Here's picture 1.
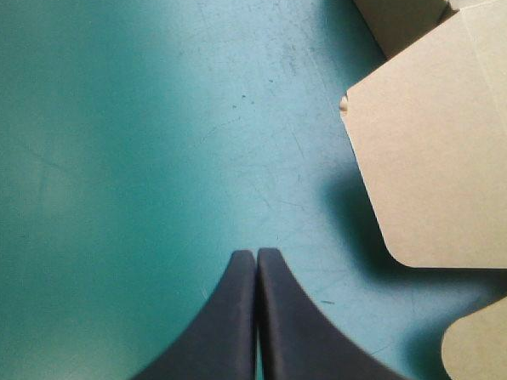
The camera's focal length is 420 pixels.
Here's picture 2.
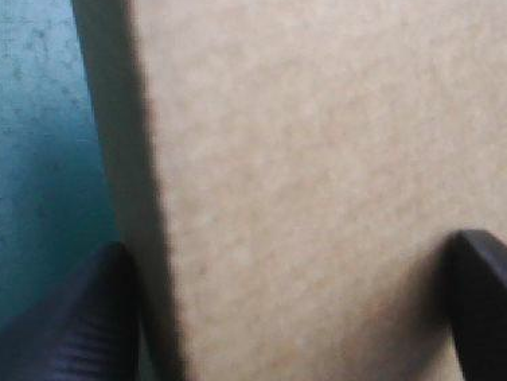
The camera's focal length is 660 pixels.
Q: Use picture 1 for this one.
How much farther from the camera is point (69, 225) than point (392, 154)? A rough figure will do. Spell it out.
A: Nine centimetres.
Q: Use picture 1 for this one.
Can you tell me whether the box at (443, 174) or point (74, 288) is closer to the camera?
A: The box at (443, 174).
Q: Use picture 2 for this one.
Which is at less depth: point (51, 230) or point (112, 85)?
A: Point (112, 85).
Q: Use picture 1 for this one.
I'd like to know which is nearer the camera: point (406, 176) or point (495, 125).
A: Point (495, 125).
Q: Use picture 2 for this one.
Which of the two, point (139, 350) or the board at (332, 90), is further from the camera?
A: Point (139, 350).
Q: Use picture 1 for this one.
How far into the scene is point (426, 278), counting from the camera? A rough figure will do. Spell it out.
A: Thirty-one centimetres.
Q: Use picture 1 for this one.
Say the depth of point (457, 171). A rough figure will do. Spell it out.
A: Twenty-two centimetres.
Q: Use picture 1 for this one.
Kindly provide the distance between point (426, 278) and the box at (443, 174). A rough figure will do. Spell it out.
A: Twelve centimetres.
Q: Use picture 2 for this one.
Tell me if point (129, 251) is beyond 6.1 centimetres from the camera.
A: Yes.
